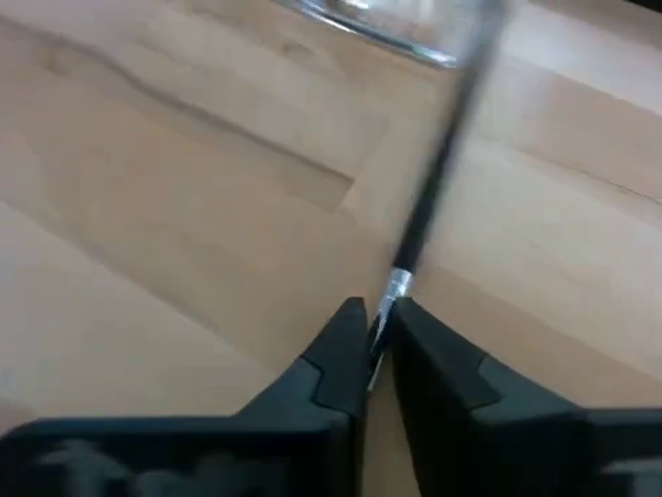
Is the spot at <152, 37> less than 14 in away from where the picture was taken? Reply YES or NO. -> YES.
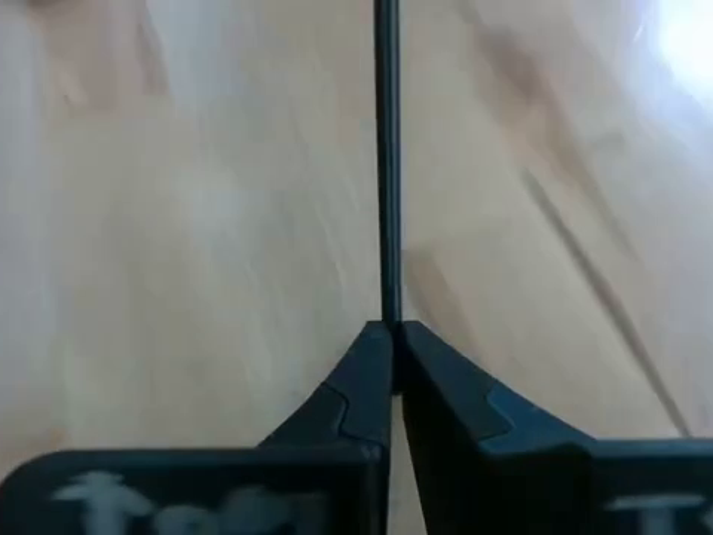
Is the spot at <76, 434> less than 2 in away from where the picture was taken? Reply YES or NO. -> NO.
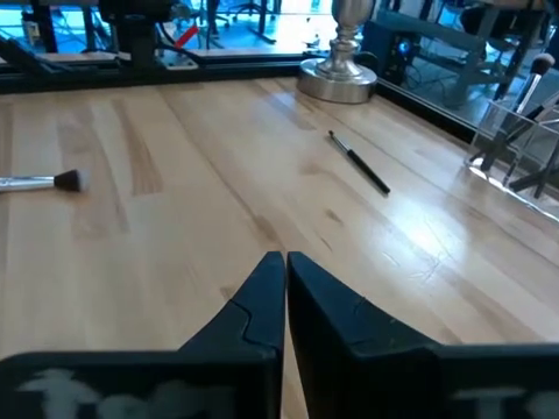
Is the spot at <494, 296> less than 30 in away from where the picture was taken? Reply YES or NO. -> YES.
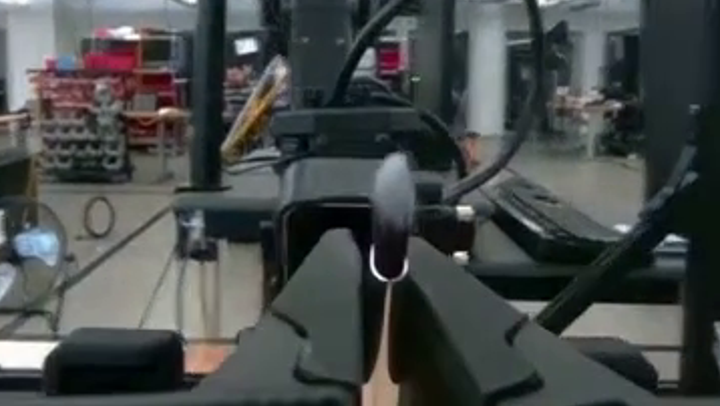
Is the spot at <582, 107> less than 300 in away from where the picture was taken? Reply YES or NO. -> YES.
